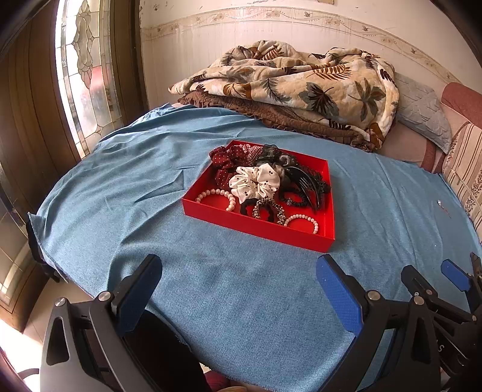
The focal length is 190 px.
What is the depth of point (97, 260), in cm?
22.2
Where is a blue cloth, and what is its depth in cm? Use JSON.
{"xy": [241, 301], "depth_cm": 20.1}
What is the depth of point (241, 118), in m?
0.614
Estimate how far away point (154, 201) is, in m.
0.316
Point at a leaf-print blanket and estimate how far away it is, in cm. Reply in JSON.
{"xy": [289, 84], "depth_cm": 52.2}
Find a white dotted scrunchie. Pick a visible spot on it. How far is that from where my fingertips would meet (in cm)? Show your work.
Where the fingertips would meet: pixel (239, 250), depth ≈ 13.1 cm
White dotted scrunchie: pixel (256, 182), depth ≈ 32.8 cm
Forward = object depth − fingertip depth = 32.8 − 13.1 = 19.7 cm
Right of the fingertips ≈ 3.0 cm
Down from the fingertips ≈ -6.9 cm
Distance = √(forward² + right² + down²) = √(19.7² + 3.0² + (-6.9)²) = 21.1 cm
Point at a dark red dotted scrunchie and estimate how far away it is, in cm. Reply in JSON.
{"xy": [223, 161], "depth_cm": 34.0}
